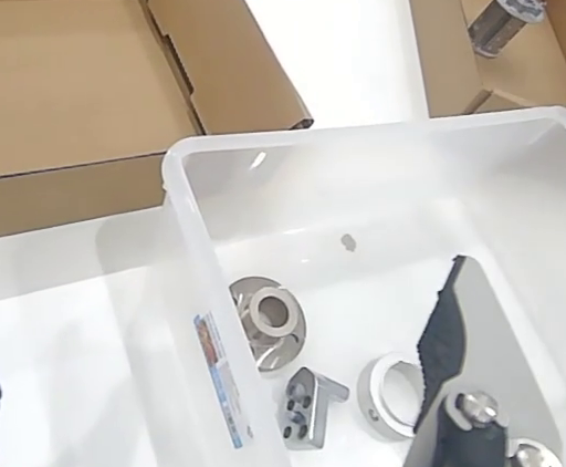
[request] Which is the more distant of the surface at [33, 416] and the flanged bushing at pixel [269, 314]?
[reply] The farther one is the flanged bushing at pixel [269, 314].
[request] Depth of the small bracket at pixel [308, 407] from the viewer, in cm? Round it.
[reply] 29 centimetres or so.
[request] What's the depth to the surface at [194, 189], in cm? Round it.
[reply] Roughly 27 centimetres from the viewpoint.
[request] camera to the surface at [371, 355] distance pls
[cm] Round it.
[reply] Looks like 35 centimetres.
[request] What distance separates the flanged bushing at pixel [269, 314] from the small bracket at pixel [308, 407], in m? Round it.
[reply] Roughly 0.05 metres in a straight line.
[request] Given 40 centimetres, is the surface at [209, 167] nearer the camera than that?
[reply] yes
